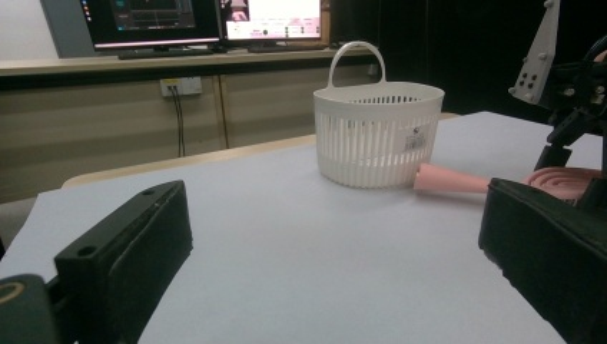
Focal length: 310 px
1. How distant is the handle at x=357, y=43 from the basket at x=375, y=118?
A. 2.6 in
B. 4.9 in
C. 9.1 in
B
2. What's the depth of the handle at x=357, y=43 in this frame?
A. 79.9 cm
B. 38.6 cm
B
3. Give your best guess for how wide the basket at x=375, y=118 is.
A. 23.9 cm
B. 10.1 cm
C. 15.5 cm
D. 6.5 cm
C
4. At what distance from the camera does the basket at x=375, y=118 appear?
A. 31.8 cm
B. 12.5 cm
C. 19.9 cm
A
